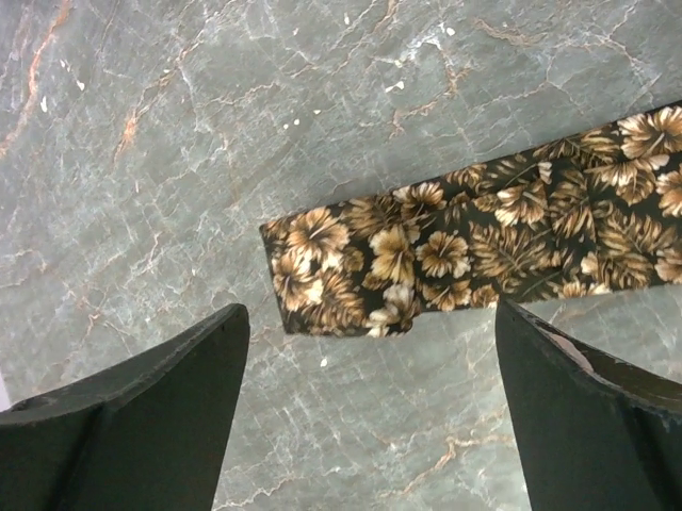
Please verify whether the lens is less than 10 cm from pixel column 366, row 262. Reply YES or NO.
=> NO
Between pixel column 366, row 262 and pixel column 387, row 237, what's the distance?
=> 1.3 cm
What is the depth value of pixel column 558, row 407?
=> 9.4 cm
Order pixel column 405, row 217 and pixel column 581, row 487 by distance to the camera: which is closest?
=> pixel column 581, row 487
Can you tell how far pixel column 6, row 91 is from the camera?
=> 37.8 cm
